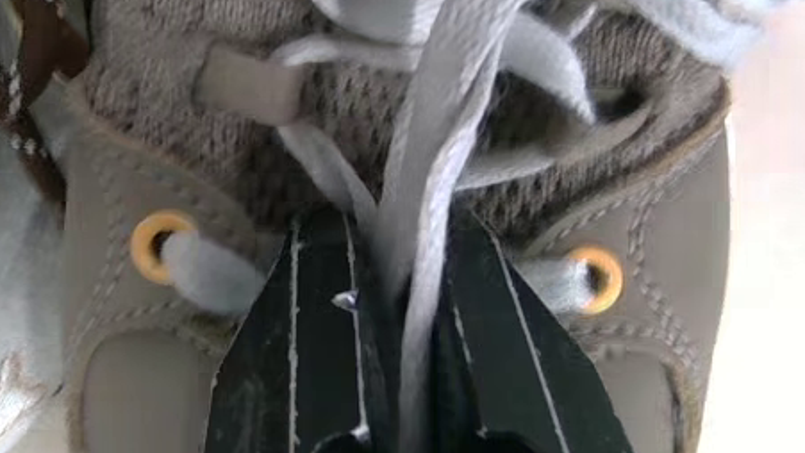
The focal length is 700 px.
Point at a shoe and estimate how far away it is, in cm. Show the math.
Position in the image: (290, 63)
Edge pixels: (77, 138), (724, 158)
Apparent span = √((724 − 77)² + (158 − 138)²) = 647 px
Real span ≈ 8.5 cm
Distance from the camera = focal length × real span ÷ apparent span = 700 × 8.5 ÷ 647 = 9.2 cm
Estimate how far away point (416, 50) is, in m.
0.085
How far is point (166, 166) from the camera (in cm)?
9.4
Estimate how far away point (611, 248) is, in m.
0.089
